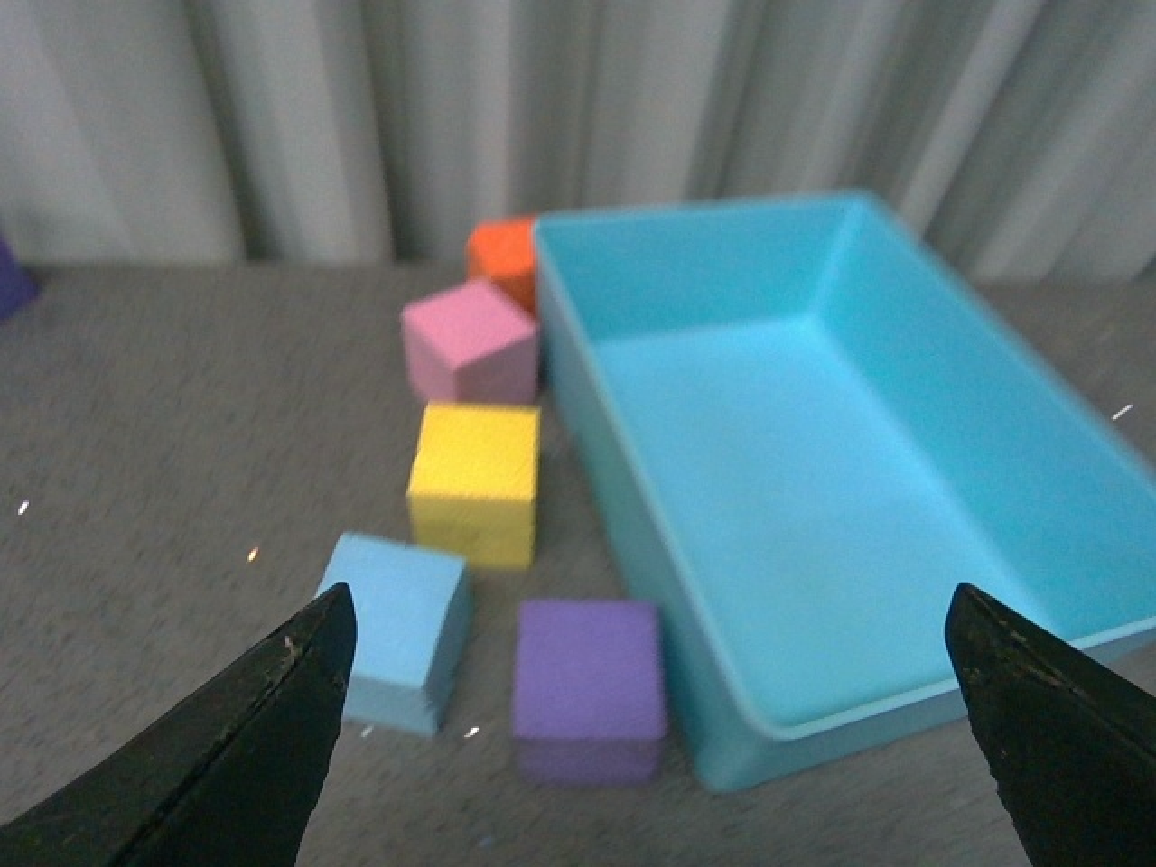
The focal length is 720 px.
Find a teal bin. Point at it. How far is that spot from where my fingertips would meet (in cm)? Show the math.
Where the fingertips would meet: at (635, 604), depth ≈ 10.0 cm
Teal bin: at (820, 441), depth ≈ 45.7 cm
Ahead = object depth − fingertip depth = 45.7 − 10.0 = 35.7 cm
Right of the fingertips ≈ 14.6 cm
Down from the fingertips ≈ -2.3 cm
Distance = √(ahead² + right² + down²) = √(35.7² + 14.6² + (-2.3)²) = 38.6 cm
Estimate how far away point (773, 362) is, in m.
0.508
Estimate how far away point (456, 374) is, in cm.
39.5
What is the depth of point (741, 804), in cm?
30.8
